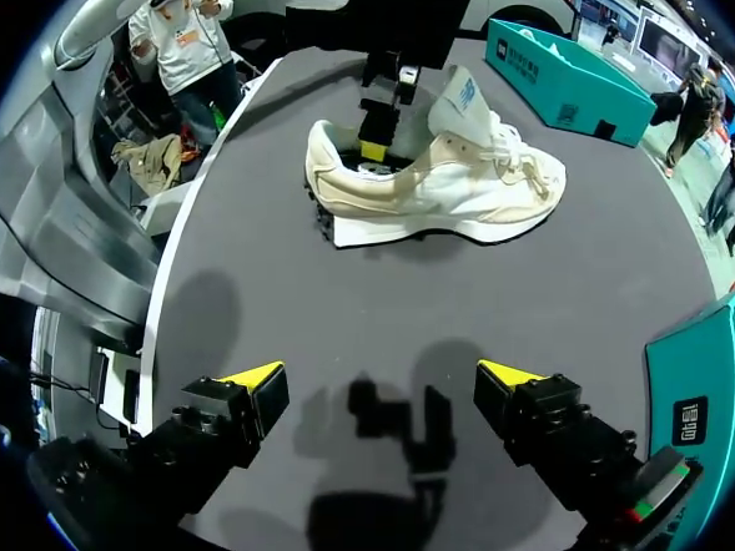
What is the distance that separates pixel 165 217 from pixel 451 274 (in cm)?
91.1

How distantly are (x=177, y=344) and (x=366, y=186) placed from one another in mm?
285

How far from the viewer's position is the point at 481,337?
21.9 cm

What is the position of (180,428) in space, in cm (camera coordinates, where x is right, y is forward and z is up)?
(-5.2, 5.0, -4.2)

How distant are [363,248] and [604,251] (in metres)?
0.304

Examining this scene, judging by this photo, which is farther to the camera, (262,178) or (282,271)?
(262,178)

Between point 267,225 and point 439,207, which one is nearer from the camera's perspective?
point 439,207

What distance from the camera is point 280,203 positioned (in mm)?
321

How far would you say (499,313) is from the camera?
0.226 m

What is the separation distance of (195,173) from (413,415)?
82.06 inches

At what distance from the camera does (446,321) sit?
23.1 cm

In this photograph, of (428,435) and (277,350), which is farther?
(277,350)

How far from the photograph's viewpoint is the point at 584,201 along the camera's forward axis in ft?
0.874

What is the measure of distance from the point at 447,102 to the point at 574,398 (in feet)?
0.639

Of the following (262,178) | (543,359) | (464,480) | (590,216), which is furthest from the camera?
(262,178)

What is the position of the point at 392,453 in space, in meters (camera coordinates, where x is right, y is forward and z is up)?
(0.019, 0.187, -0.150)

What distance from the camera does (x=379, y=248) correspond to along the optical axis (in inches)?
10.69

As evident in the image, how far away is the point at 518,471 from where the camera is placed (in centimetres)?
15.8

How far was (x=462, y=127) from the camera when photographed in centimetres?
16.8

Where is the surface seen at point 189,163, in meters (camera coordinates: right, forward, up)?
(-1.467, 1.655, 0.895)

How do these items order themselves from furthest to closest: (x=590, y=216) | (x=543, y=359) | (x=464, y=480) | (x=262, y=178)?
(x=262, y=178)
(x=590, y=216)
(x=543, y=359)
(x=464, y=480)

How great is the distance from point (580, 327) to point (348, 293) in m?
0.245

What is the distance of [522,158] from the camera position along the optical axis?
20.0 centimetres
